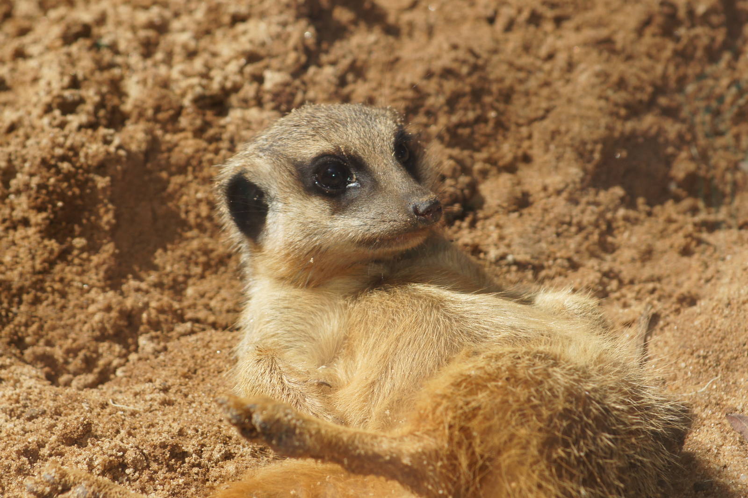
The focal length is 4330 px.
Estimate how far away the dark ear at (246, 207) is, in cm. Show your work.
Opposite edges: (246, 179), (246, 236)
True span ≈ 1.9 cm
Span in the image = 236 − 179 = 57 px
Depth = focal length × true span ÷ span in the image = 4330 × 1.9 ÷ 57 = 144.3 cm
